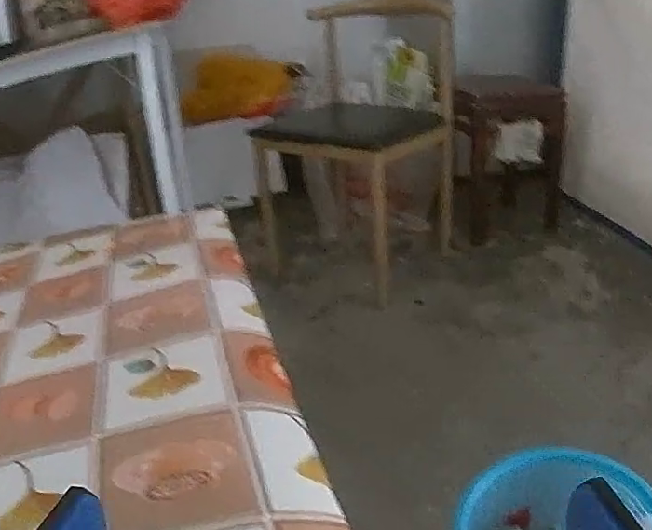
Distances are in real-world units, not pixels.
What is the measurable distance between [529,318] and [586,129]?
0.838 meters

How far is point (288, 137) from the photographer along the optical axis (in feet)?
4.459

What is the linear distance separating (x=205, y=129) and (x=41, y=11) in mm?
862

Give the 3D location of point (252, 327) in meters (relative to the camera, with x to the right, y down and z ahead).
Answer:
(-0.060, 0.051, 0.468)

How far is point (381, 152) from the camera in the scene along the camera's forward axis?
1205 mm

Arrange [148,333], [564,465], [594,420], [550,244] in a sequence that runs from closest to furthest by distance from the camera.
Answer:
[148,333] → [564,465] → [594,420] → [550,244]

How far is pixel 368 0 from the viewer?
1.450 metres

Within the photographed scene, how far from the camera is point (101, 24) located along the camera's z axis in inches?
40.70

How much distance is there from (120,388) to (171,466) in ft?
0.330

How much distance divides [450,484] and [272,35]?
6.590 ft

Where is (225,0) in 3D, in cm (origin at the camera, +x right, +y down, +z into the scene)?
(-41.4, -111.5, 219.7)

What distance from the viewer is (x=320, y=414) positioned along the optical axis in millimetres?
1061

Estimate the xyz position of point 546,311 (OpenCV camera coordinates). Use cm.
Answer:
(52.8, 10.3, 130.4)

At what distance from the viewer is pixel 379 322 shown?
1329 millimetres

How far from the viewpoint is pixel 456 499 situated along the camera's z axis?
843 millimetres

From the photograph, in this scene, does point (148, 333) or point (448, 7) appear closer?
point (148, 333)

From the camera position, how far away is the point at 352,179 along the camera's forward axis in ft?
5.703

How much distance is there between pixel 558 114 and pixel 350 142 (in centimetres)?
66.9

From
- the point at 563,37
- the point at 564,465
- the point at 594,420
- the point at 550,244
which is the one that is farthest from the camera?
the point at 563,37

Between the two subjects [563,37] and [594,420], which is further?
[563,37]

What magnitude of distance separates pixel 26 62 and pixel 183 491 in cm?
101.0

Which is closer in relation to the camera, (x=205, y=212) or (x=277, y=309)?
(x=205, y=212)

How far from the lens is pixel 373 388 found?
1118 mm
